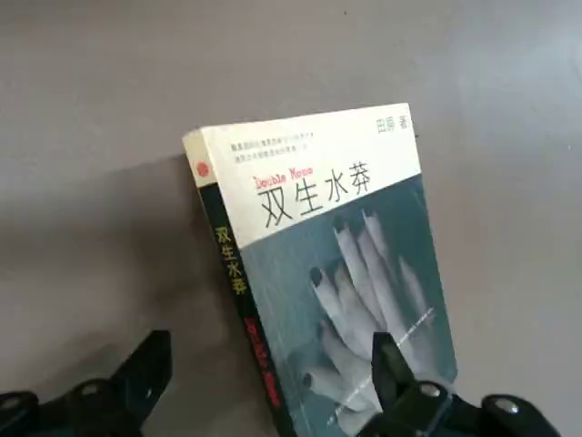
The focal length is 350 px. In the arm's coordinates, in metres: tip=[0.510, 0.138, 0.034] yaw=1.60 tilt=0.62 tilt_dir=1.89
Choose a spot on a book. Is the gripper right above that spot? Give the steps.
Book: pixel (314, 200)
Where the gripper would land: (274, 338)
Offset right in the image ~ 0.026 m
Offset up in the image ~ 0.062 m
Image right, in the arm's axes = (cos(yaw), sin(yaw)) = (cos(1.60), sin(1.60)) = (-0.029, 1.000)
Image up, in the arm's axes = (-sin(yaw), cos(yaw)) = (-1.000, -0.029)
Move = offset right * image right + offset up * image up = 0.026 * (-0.029, 1.000) + 0.062 * (-1.000, -0.029) = (-0.063, 0.024) m
Goal = tip + move = (0.510, 0.138) + (-0.063, 0.024) = (0.447, 0.162) m
Length of the move = sqrt((-0.063)**2 + 0.024**2) = 0.067 m
Lined up (within 0.02 m)? 0.067 >= 0.02, so no
